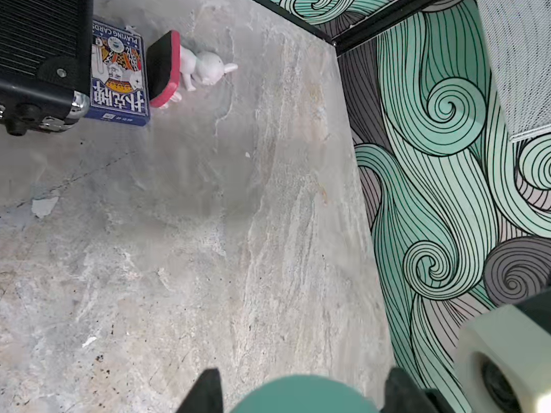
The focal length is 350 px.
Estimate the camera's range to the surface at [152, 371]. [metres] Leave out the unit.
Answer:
0.353
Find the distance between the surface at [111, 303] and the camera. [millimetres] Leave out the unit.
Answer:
336
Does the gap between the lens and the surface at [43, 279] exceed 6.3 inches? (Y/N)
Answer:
Y
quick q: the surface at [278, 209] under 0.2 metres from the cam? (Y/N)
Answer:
N
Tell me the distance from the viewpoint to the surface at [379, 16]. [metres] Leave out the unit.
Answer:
0.709
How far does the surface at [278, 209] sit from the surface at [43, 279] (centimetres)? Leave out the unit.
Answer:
29.2
